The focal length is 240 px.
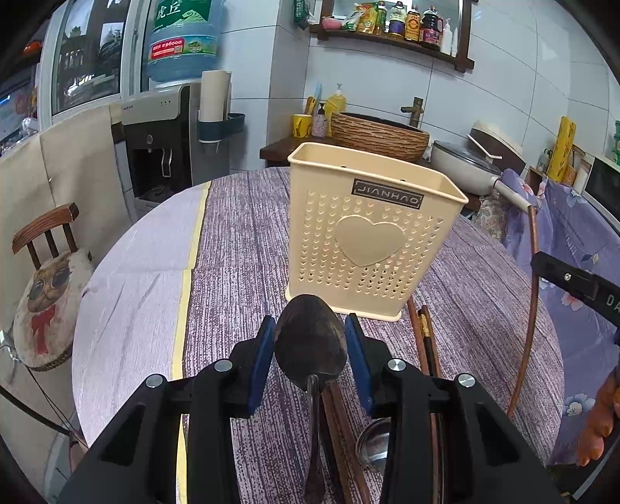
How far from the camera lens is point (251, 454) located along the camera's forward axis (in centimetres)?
13.1

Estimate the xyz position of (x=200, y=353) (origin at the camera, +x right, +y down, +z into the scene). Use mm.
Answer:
(-101, 86, 190)

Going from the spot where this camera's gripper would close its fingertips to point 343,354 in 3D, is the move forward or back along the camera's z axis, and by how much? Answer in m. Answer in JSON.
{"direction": "back", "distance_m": 0.024}

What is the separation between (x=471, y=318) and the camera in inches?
10.12

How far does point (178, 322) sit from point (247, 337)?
0.252 feet

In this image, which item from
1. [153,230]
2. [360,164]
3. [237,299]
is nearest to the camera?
[360,164]

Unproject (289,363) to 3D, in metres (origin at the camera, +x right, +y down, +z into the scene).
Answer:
(-0.010, 0.049, 0.105)

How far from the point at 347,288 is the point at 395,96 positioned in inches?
42.48

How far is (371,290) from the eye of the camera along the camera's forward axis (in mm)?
225

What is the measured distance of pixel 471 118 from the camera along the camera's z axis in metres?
0.800

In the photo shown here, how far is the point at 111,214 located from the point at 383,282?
3.125 feet

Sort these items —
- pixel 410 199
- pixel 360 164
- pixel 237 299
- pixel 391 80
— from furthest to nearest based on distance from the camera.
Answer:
pixel 391 80 > pixel 237 299 > pixel 360 164 > pixel 410 199

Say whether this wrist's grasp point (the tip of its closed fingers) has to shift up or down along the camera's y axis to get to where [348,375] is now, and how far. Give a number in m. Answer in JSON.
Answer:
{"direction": "down", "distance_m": 0.068}

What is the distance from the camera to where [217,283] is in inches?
10.20

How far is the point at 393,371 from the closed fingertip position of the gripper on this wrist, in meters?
0.066

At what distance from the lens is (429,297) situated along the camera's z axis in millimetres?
280

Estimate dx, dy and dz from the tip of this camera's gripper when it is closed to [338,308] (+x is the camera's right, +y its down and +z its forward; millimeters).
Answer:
(29, 16, 117)

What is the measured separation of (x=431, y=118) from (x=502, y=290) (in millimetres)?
958

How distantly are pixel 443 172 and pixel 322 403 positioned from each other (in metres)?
0.791

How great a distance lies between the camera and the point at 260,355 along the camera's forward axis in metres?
0.088

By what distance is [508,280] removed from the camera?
0.331 metres

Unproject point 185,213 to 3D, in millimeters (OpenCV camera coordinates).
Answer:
(-219, -82, 368)

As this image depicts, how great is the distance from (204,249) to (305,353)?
0.253m

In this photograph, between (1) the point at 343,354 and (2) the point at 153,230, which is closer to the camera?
(1) the point at 343,354

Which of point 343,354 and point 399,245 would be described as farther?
point 399,245

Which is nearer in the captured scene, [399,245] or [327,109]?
[399,245]

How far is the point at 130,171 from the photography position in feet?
2.182
